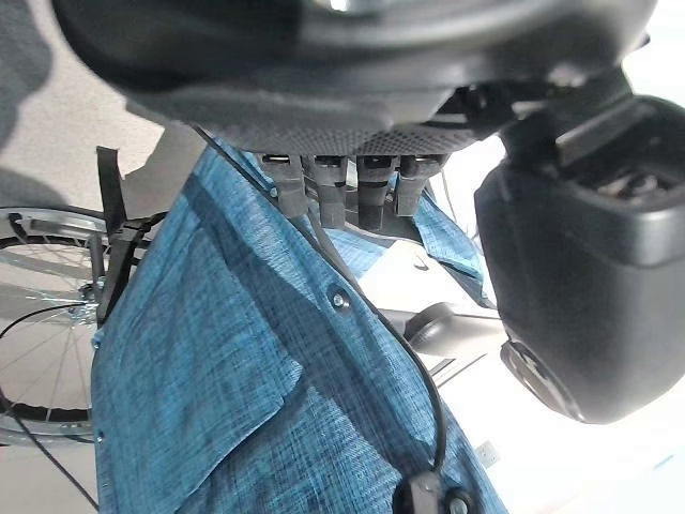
| which farther the surface at (x=241, y=41) or the surface at (x=39, y=120) | the surface at (x=39, y=120) |
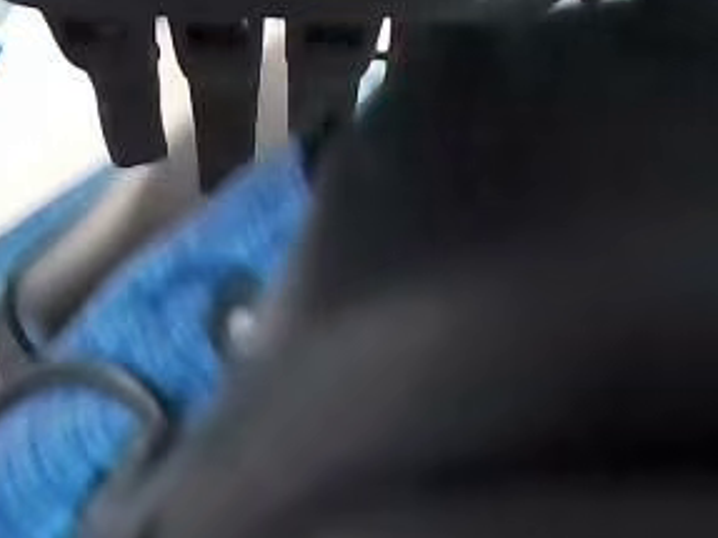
| which farther the surface at (x=91, y=386) or the surface at (x=333, y=269) | the surface at (x=91, y=386) |
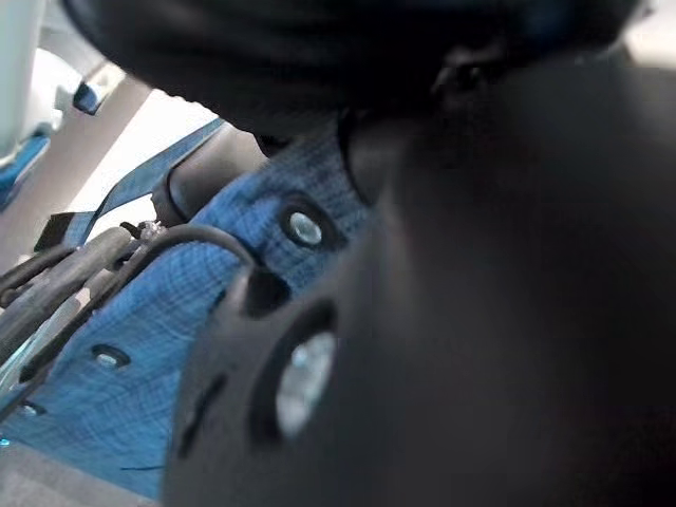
| which farther the surface at (x=45, y=353) or the surface at (x=220, y=378) | the surface at (x=45, y=353) |
